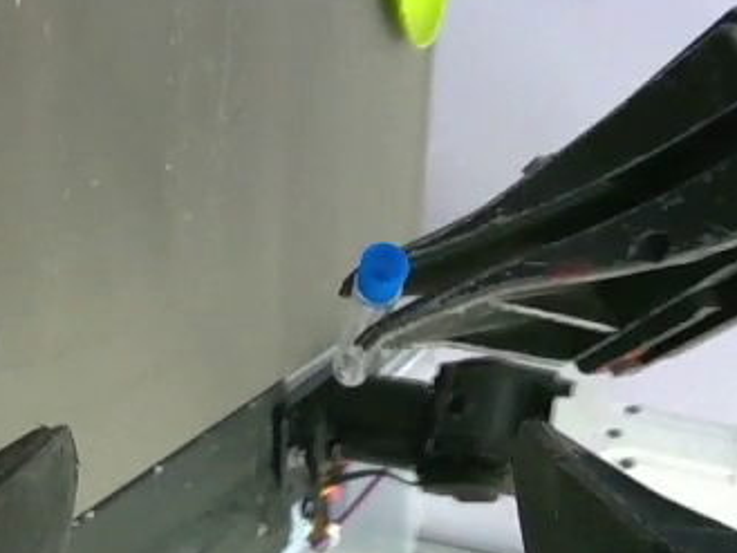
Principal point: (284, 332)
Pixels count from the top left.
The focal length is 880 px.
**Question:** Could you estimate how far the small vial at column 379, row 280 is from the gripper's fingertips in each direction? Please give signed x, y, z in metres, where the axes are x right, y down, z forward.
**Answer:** [0.023, -0.032, 0.075]

